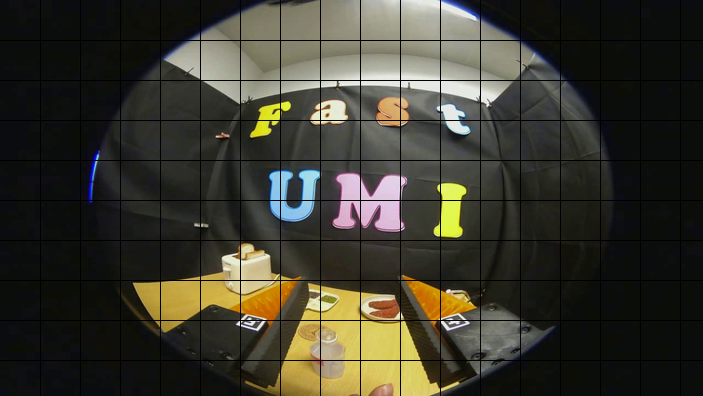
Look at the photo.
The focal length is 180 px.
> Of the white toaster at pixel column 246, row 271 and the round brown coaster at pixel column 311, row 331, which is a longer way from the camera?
the white toaster
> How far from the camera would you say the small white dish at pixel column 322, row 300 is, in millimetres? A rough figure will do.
556 mm
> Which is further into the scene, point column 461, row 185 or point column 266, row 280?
point column 461, row 185
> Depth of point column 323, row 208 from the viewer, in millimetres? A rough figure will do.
873 mm
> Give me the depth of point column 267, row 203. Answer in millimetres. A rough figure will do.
932 mm
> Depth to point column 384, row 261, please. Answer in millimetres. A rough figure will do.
797 mm
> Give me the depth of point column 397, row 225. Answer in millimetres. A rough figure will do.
808 mm
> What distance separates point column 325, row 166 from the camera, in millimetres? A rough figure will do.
900 mm
